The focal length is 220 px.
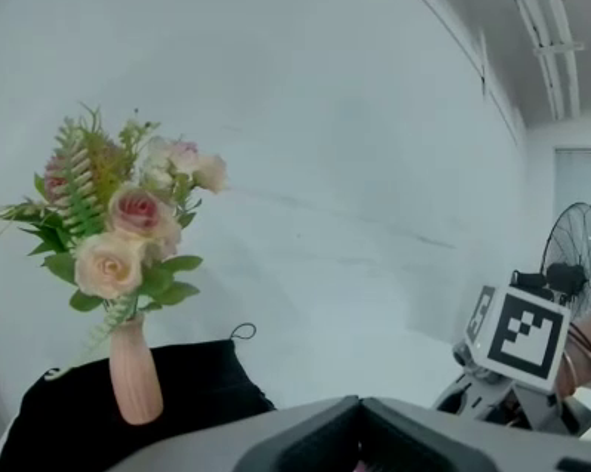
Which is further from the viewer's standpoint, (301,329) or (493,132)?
(493,132)

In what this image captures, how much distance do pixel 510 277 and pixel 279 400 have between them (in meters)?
1.98

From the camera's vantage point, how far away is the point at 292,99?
45.1 cm

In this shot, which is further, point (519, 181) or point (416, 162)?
point (519, 181)

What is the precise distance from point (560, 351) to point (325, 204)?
1.485 ft

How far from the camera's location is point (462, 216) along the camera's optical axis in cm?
77.4

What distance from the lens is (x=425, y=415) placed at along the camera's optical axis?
0.195 ft

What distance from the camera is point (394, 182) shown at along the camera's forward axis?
0.58m

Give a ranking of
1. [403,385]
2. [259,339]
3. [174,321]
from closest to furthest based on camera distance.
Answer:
1. [403,385]
2. [174,321]
3. [259,339]

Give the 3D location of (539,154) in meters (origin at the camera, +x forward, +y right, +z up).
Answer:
(1.390, 2.288, 1.009)

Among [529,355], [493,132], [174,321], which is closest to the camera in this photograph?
[529,355]

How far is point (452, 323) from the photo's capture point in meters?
0.77

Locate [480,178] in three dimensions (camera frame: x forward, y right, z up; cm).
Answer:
(87.1, 87.6, 34.0)

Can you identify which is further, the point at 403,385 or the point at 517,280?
the point at 517,280

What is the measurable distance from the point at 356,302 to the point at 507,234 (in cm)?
146.7

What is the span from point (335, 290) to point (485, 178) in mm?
1059

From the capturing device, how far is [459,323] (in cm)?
80.5

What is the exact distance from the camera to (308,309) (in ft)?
1.52

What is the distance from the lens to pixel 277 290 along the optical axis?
438 mm

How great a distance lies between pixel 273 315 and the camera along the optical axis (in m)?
0.43

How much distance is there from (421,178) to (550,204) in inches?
79.65

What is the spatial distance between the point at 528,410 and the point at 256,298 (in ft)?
1.38

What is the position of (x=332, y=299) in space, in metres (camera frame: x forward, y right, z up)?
(0.490, 0.080, -0.144)
